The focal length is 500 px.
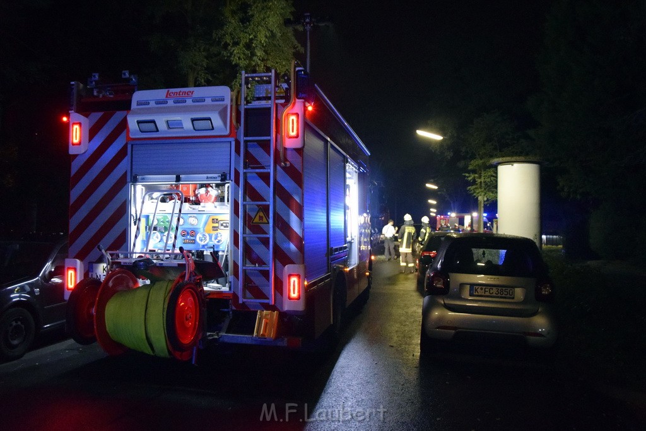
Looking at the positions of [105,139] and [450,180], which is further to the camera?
[450,180]

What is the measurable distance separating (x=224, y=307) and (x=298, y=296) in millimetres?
911

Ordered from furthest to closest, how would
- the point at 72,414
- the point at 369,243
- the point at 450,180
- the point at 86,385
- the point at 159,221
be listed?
the point at 450,180 > the point at 369,243 > the point at 159,221 > the point at 86,385 > the point at 72,414

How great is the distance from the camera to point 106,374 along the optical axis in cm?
569

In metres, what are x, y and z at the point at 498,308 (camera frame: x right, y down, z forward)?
(2.09, 1.11, 6.01)

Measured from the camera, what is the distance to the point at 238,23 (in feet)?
44.0

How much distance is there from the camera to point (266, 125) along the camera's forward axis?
212 inches

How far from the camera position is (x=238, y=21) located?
13.5 meters

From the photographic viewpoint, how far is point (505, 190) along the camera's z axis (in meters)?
14.9

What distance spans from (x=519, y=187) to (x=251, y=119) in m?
11.3

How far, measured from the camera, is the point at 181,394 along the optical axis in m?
5.09

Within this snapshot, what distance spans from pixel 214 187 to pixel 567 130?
1555cm

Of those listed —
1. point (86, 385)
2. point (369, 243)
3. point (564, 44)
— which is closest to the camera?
point (86, 385)

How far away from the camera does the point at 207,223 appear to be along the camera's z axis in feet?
20.3

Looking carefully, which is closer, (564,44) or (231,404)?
(231,404)

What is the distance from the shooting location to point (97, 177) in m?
6.03

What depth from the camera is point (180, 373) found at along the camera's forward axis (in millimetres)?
5758

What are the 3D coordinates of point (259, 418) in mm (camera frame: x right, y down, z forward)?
(-565, 1810, 4492)

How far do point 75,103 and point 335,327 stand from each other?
14.7 ft

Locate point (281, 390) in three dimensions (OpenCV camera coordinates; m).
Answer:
(-0.43, 1.81, 5.20)

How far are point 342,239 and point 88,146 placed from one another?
365 centimetres

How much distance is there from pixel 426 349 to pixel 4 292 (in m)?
5.36

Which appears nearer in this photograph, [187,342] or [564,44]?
[187,342]
